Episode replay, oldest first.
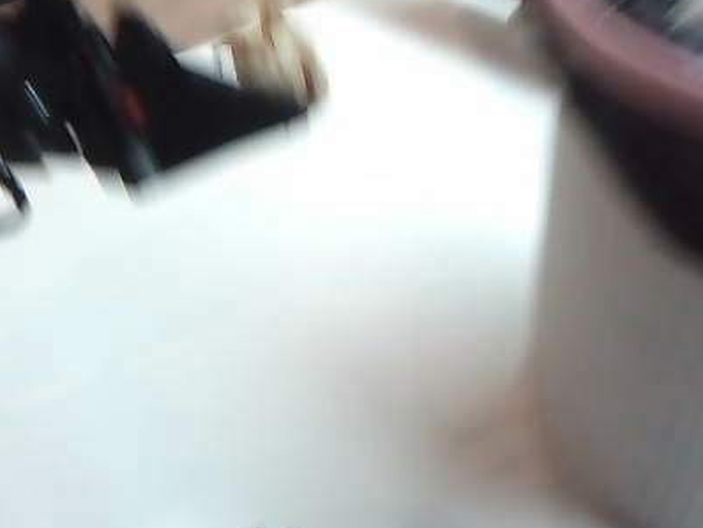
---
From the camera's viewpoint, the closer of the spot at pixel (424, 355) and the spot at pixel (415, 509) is the spot at pixel (415, 509).
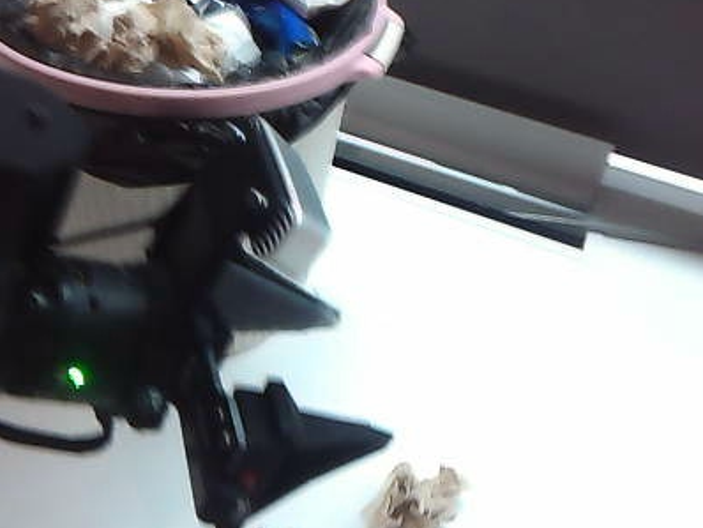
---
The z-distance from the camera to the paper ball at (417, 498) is 0.517m.
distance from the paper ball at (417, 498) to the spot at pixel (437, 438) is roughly 0.067m
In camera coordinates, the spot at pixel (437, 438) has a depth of 0.576m.
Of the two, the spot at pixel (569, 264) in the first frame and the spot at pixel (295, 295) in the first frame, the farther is the spot at pixel (295, 295) in the first frame.
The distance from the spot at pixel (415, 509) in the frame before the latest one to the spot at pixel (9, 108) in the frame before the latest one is 0.287m.
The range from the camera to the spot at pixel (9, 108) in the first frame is 0.270m.
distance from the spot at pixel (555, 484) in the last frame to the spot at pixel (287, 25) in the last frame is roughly 0.355m
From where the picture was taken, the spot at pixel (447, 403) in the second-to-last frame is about 0.482m away.
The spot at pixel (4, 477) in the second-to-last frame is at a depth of 0.454m.
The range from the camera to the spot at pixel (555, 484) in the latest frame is 0.563m.
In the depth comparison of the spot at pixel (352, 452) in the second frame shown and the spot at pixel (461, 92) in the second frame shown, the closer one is the spot at pixel (352, 452) in the second frame shown.
